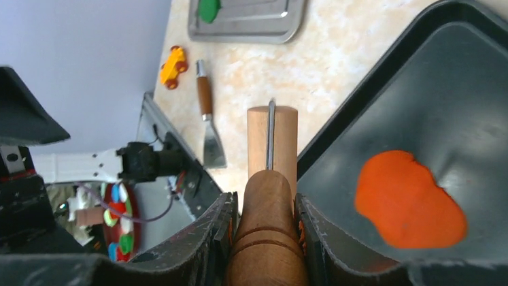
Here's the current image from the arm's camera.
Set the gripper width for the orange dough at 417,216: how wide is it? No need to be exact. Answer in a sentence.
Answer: The physical width of the orange dough at 417,216 comes out to 12 cm.
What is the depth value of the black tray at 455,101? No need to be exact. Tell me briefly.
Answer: The depth of the black tray at 455,101 is 28 cm.
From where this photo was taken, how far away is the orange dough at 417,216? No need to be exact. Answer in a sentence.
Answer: Along the camera's viewing axis, the orange dough at 417,216 is 31 cm out.
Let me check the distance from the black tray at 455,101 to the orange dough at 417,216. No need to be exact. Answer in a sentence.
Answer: The black tray at 455,101 and the orange dough at 417,216 sit about 12 cm from each other.
